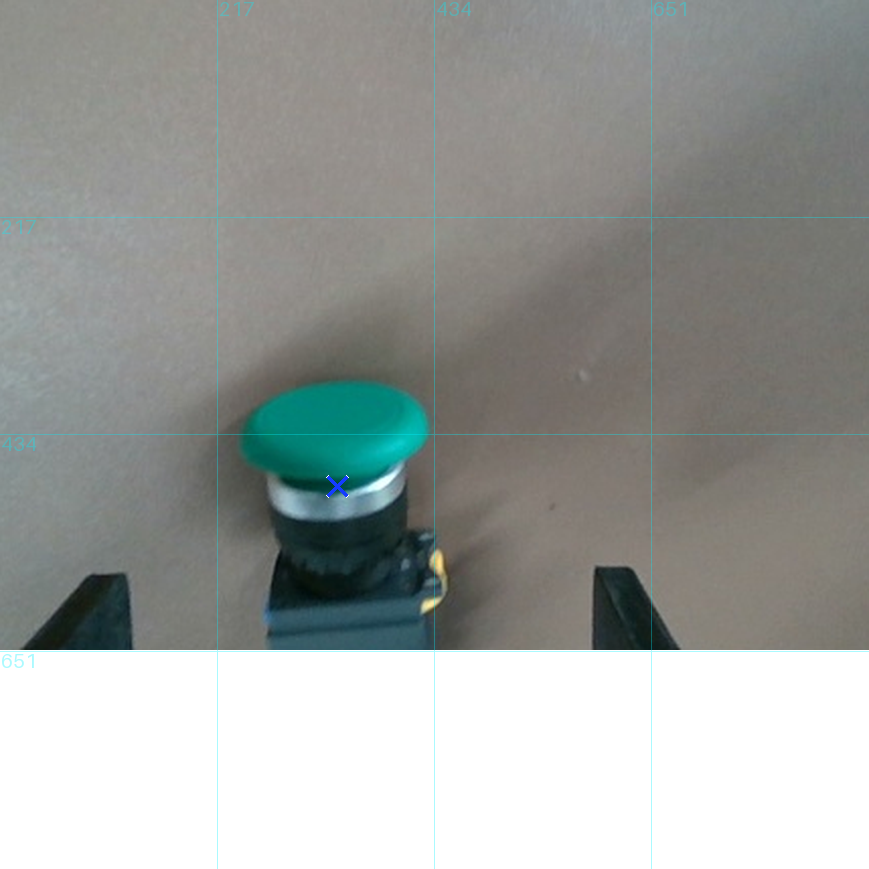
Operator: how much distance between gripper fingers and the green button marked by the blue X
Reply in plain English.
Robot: My estimate: 25 mm.
